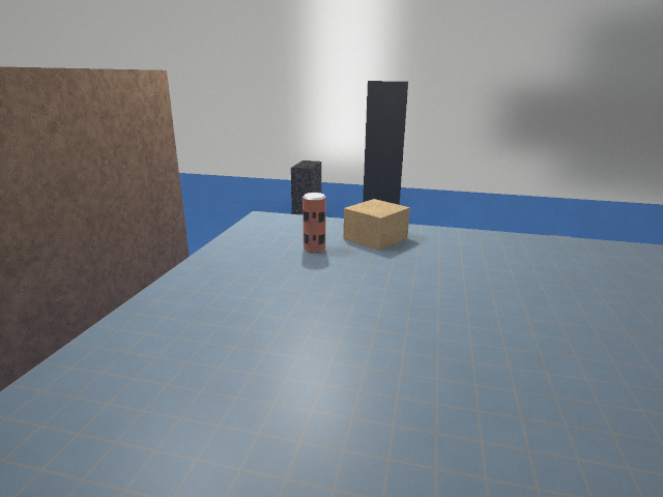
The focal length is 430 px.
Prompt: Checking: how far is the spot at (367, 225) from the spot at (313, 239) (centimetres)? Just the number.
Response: 13.8

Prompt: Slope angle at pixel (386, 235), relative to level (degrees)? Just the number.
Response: 90

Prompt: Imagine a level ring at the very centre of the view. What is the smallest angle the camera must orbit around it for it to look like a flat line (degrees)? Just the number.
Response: 22

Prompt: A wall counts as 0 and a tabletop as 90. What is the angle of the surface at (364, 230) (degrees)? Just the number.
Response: 0

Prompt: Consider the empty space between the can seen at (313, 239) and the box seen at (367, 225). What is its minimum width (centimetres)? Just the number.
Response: 7.6

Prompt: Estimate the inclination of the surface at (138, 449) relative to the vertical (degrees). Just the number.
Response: 90

